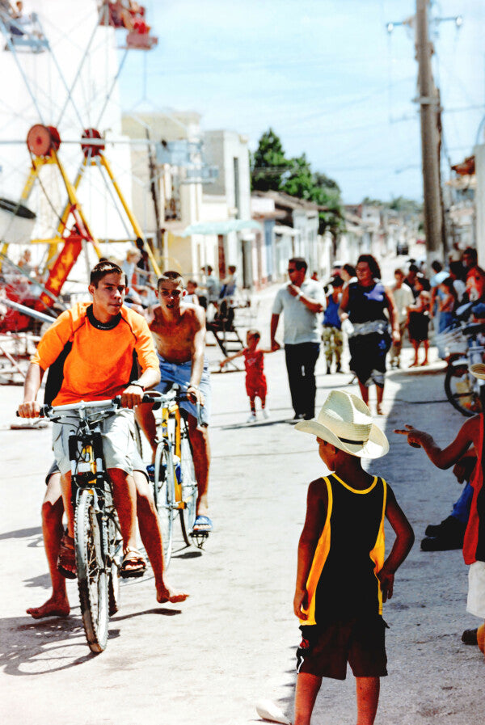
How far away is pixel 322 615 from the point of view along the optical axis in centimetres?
374

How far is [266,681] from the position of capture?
4770mm

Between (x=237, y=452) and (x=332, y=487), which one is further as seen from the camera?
(x=237, y=452)

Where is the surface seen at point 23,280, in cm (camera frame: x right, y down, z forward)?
(-418, -155, 2194)

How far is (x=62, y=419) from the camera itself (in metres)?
5.55

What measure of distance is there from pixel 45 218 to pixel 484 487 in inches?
1046

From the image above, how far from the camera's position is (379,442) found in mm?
4082

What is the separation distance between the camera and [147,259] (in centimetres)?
2325

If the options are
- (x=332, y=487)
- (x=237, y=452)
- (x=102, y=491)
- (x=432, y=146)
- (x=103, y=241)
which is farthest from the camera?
(x=103, y=241)

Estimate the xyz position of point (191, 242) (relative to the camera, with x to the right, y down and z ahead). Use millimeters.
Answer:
(-2101, -4975, 47906)

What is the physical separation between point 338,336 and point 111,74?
19.4 meters

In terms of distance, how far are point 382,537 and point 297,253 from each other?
70612mm

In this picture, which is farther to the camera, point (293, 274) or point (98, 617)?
point (293, 274)

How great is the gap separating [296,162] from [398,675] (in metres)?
75.4

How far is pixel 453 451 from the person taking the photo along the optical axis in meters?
4.50

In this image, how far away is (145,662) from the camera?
5.12m

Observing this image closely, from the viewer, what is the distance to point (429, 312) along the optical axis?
1967 centimetres

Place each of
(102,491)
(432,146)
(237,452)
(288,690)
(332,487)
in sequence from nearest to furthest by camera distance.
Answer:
(332,487) < (288,690) < (102,491) < (237,452) < (432,146)

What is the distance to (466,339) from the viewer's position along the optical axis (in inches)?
492

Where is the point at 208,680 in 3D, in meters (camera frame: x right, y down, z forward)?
(-0.14, 1.33, 4.82)

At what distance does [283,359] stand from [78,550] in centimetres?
1579

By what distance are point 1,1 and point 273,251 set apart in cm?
3712

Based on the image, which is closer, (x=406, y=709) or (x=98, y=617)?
(x=406, y=709)
